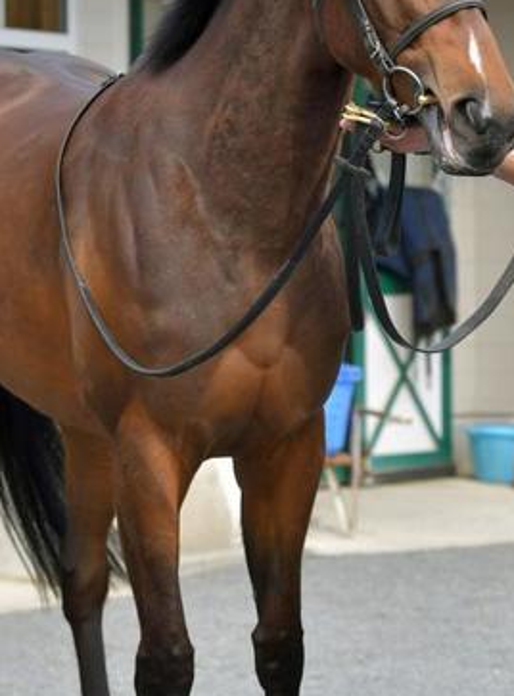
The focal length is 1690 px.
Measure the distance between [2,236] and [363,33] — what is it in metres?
1.25

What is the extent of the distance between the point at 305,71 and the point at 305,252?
0.33 meters

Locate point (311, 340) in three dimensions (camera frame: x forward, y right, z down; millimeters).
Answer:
(3202, 103, -15)

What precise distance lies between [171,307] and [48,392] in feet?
2.24

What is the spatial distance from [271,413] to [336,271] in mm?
331

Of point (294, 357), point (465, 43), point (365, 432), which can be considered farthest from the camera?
point (365, 432)

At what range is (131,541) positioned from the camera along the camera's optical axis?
3199mm

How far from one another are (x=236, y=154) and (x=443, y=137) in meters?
0.58

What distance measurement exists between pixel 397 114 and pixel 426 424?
7.21m

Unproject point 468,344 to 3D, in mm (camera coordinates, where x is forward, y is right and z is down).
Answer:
(10184, 1271, -23)

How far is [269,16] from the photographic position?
312cm

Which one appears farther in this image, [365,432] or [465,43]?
[365,432]

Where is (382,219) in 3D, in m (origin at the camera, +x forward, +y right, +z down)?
(3.42, 0.25, -0.26)

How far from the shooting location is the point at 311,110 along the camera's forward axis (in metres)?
3.12

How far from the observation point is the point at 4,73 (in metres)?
4.41

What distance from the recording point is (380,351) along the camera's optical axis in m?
9.70

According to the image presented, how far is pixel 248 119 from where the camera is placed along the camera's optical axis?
314 centimetres

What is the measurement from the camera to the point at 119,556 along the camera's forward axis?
14.5ft

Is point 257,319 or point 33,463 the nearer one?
point 257,319

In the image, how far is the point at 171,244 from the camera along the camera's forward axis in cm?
315

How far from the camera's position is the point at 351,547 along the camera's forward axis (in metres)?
7.59

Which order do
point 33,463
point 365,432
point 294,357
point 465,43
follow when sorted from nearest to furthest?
1. point 465,43
2. point 294,357
3. point 33,463
4. point 365,432

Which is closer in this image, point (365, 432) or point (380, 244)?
point (380, 244)
